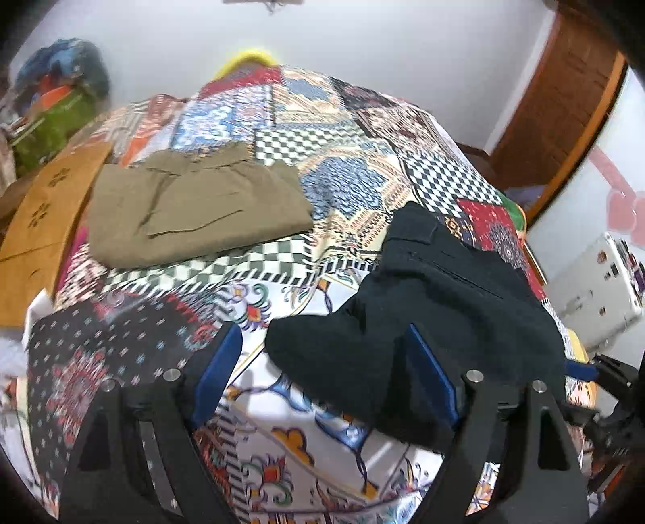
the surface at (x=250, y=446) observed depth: 14.0cm
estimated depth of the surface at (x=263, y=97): 46.1cm
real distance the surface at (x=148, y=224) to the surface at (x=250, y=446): 25.6cm
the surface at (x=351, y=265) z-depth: 24.0cm
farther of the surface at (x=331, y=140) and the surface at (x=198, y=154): the surface at (x=331, y=140)
